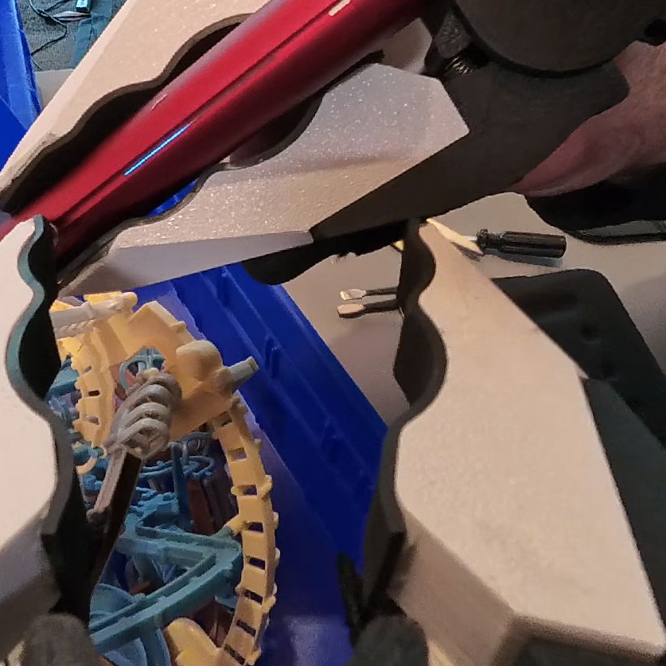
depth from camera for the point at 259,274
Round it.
7 inches
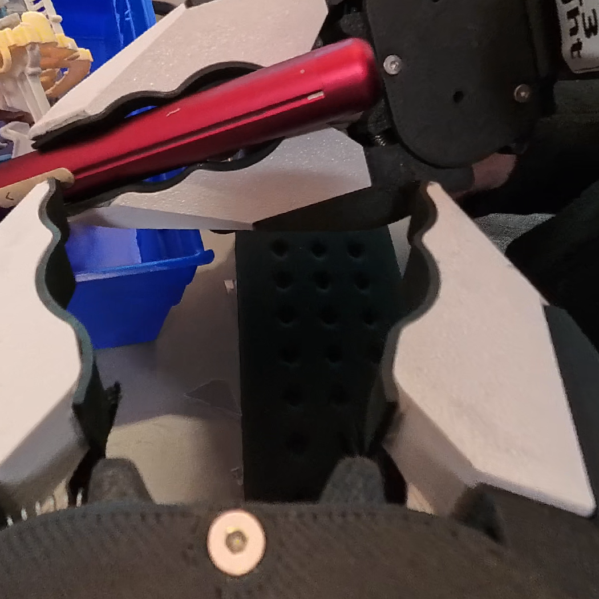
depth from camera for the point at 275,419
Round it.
9 inches
